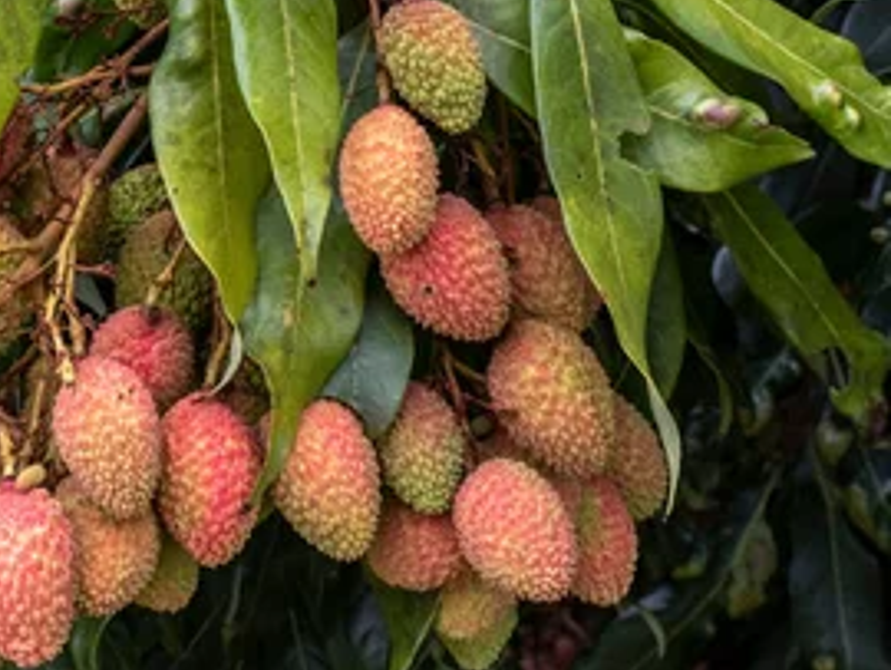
Prompt: The lychee fruit located at x=18, y=572 — depth in metres? No need to be exact.
Response: 0.54 m

Prompt: Looking at this photo, what's the depth of the green leaf located at x=595, y=150 in metres? No need to be exact.
Response: 0.56 m

